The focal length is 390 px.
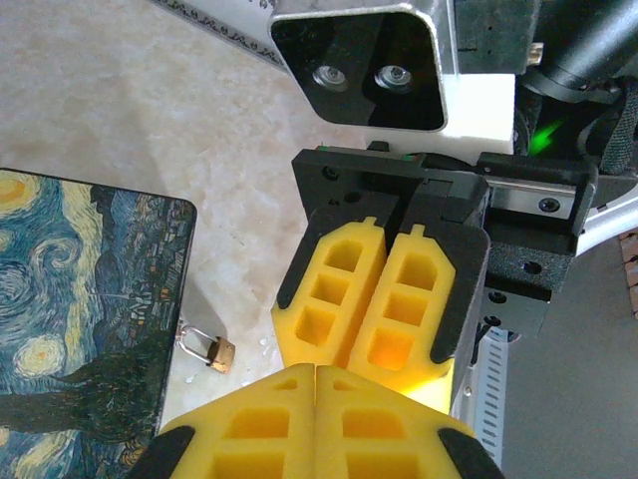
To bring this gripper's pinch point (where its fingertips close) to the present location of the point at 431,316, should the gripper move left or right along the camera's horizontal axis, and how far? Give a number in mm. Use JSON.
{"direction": "right", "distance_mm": 31}

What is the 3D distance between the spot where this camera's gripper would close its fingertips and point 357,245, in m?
0.046

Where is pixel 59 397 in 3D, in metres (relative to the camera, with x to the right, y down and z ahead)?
(-0.177, 0.108, 0.272)

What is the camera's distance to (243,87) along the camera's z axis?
600mm

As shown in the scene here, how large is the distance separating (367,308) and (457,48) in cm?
7.3

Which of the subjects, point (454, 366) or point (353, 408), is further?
point (454, 366)

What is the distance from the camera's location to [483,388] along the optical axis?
18.72 inches

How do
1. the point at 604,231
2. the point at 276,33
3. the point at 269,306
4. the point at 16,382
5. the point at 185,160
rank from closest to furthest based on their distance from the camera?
the point at 276,33, the point at 16,382, the point at 604,231, the point at 269,306, the point at 185,160

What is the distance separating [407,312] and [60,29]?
65.6 centimetres

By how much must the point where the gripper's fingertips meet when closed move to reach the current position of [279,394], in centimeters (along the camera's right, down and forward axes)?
(-0.7, -0.5, -1.8)

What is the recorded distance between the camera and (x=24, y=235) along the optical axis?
0.315m

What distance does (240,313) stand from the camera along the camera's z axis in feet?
1.408

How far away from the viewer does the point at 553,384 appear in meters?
0.506

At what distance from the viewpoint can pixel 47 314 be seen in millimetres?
293

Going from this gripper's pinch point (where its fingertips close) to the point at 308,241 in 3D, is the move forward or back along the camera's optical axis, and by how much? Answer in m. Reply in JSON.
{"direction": "forward", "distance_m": 0.034}

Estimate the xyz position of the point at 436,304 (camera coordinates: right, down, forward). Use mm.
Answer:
(33, 17, 104)

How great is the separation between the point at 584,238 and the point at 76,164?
1.798 feet

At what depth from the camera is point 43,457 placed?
25.4 centimetres

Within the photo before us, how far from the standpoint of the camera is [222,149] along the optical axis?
530 millimetres

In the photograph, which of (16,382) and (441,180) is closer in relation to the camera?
(441,180)

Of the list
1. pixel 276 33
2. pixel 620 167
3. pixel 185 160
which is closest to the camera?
pixel 276 33

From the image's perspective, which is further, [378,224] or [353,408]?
[378,224]

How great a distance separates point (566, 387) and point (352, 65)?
0.567 metres

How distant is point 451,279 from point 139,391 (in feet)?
0.876

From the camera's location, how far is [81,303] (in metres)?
0.304

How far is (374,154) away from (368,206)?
0.090 ft

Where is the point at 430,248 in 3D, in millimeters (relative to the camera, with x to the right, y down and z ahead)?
(33, 2, 112)
